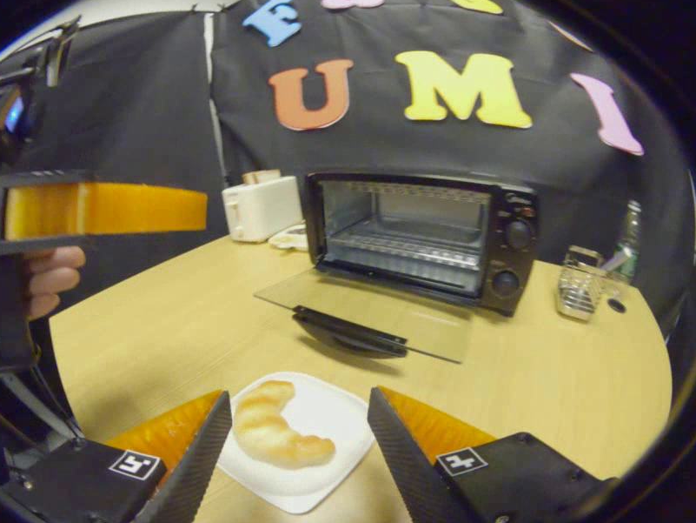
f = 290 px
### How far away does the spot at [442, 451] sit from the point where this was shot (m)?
0.077

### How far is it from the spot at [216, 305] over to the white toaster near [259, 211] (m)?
0.315

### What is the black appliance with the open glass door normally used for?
Baking or toasting food

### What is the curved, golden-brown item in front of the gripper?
A croissant

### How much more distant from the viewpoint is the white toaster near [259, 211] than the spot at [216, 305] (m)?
0.226

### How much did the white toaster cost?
The photo doesn't show what the toaster cost, so I can't tell.

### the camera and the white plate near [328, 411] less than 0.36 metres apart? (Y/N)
Y

